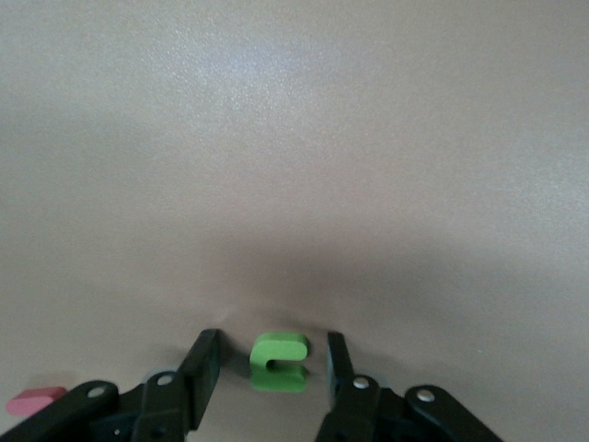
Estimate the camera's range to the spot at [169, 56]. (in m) 0.142 m
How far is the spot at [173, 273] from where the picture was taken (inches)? 6.0 in
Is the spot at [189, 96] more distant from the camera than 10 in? no
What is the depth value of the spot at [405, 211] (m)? 0.147 m
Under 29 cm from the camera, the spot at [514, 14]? yes
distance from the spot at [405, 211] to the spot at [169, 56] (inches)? 4.5 in
